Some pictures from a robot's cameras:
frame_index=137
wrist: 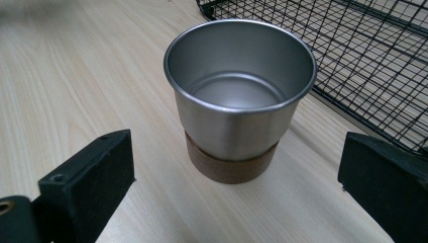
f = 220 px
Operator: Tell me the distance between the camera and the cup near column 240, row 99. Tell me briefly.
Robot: 15.3 cm from the camera.
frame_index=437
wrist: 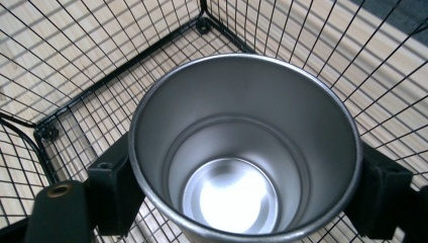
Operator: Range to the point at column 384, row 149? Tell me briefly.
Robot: Its depth is about 17.2 cm.
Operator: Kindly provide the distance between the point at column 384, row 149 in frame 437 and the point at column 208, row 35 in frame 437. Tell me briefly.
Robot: 18.9 cm
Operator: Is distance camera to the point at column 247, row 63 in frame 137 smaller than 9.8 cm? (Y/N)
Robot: N
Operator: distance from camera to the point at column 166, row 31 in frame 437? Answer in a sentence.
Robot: The camera is 24.0 cm from the point at column 166, row 31 in frame 437.
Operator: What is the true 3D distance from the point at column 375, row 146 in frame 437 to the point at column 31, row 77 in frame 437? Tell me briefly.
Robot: 33.6 cm
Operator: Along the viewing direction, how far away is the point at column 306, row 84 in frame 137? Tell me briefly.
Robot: Its depth is about 10.3 cm.
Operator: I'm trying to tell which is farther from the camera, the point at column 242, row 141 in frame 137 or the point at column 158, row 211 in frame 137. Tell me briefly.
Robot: Looks like the point at column 158, row 211 in frame 137.
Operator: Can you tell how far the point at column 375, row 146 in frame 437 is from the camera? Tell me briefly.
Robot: That's 17.4 cm.
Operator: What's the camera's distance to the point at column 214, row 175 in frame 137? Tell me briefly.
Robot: Estimated at 15.3 cm.
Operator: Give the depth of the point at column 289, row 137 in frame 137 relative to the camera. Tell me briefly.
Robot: That's 18.4 cm.
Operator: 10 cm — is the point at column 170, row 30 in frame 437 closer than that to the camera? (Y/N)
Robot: N
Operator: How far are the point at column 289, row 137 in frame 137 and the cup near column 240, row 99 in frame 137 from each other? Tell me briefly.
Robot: Best guess: 6.2 cm.
